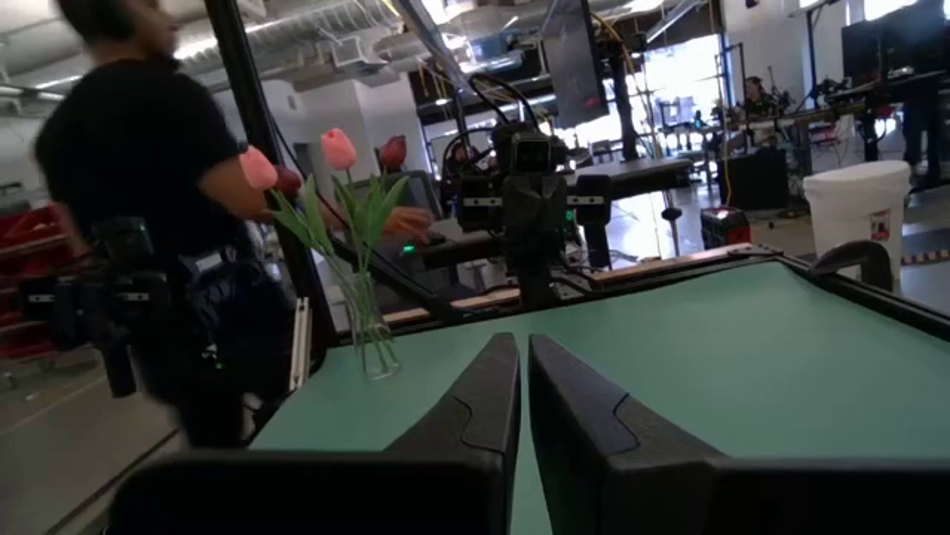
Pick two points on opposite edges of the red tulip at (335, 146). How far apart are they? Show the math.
Actual span ≈ 4.6 cm
Opposite edges: (328, 131), (347, 168)
Span in the image = √((347 - 328)² + (168 - 131)²) = 42 px
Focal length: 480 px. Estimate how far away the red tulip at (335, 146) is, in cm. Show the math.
Distance = focal length · actual span / span in the image = 480 · 4.6 / 42 = 52.6 cm
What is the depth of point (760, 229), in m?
3.629
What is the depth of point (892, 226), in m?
2.422
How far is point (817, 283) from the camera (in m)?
0.617
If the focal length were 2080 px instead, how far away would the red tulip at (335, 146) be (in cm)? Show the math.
Distance = focal length · actual span / span in the image = 2080 · 4.6 / 42 = 227.8 cm
